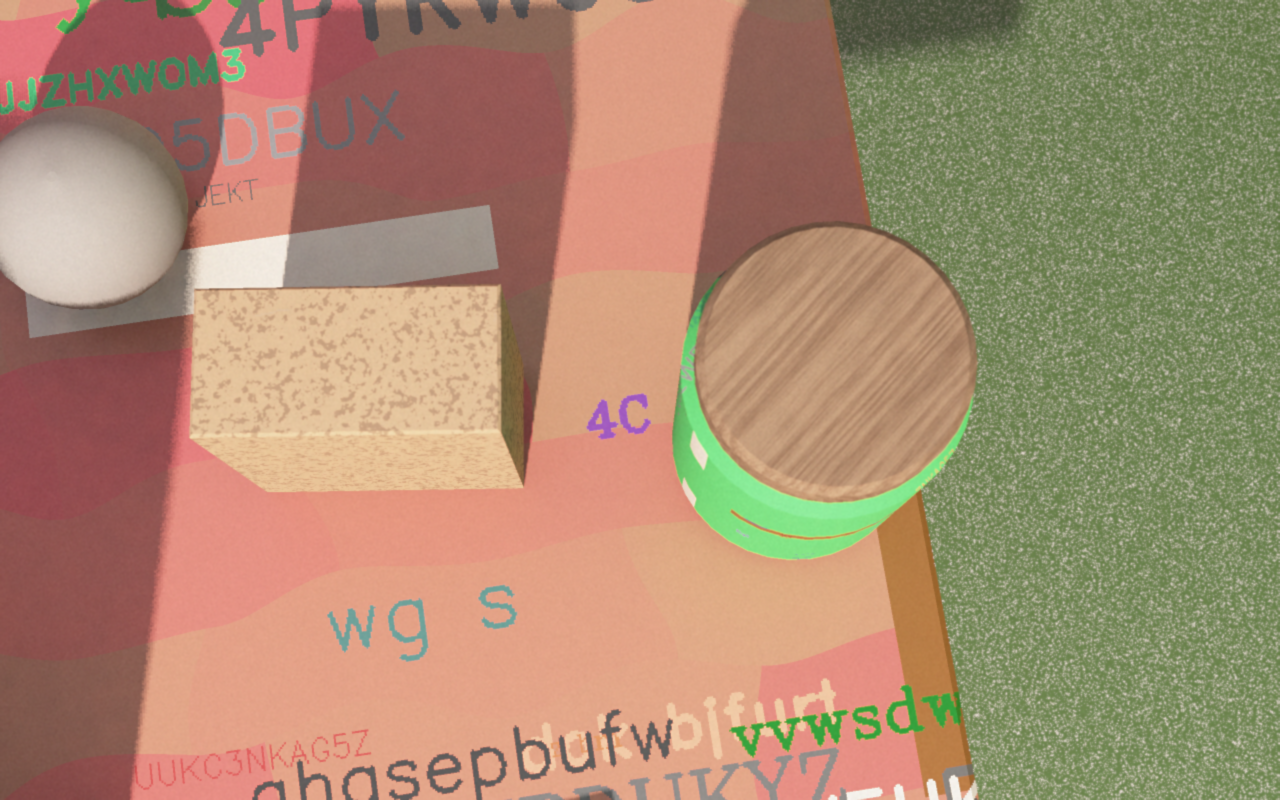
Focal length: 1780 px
**Question:** Between the box located at x=359, y=386 and the jar located at x=820, y=388, how far is it? Reply in plain English.
**Answer:** About 110 mm, straight-line.

**Question:** Based on this photo, what's the distance between the point at x=1089, y=59 and the ball located at x=88, y=208? Reply in plain English.
**Answer:** Best guess: 1025 mm.

**Question:** From where this photo was taken, how far away is the point at x=979, y=381? Reply in plain English.
**Answer:** Approximately 1301 mm.

